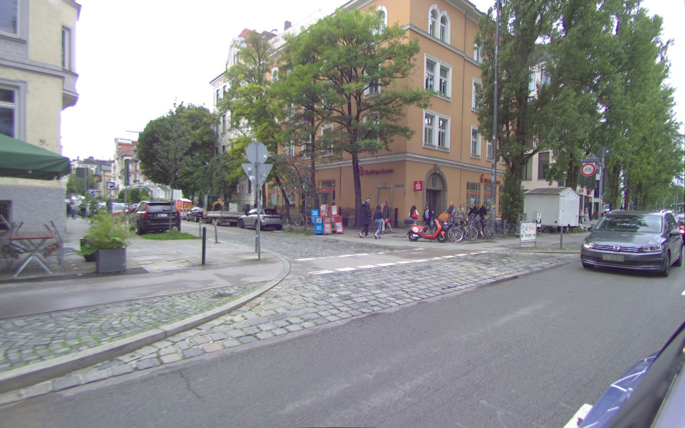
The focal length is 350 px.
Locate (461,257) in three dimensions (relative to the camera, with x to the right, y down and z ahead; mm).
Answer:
(3664, 1370, 10523)

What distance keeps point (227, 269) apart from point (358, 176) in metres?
16.2

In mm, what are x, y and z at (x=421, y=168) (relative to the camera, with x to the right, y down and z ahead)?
(5880, -2787, 24793)

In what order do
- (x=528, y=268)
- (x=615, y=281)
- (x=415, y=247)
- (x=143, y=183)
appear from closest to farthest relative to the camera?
(x=615, y=281)
(x=528, y=268)
(x=415, y=247)
(x=143, y=183)

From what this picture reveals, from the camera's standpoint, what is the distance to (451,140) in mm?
26881

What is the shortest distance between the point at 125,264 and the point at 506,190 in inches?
786

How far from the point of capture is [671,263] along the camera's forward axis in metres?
8.59

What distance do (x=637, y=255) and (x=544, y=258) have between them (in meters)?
2.66

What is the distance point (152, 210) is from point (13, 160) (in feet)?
38.2

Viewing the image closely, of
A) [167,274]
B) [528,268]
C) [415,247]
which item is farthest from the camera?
[415,247]

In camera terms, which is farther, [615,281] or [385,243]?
[385,243]

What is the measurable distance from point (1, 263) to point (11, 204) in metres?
6.38

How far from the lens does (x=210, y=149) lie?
160ft

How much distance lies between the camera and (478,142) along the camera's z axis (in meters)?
30.3

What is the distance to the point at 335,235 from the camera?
1838 centimetres

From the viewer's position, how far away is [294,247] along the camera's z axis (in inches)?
492

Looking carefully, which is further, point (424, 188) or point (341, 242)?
point (424, 188)

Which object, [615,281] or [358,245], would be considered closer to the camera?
[615,281]

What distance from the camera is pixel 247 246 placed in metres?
12.6

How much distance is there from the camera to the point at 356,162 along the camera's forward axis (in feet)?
75.7

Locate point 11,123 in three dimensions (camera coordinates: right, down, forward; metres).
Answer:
(-10.68, -2.73, 11.60)

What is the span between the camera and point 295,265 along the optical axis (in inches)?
333

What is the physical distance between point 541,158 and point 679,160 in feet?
90.4
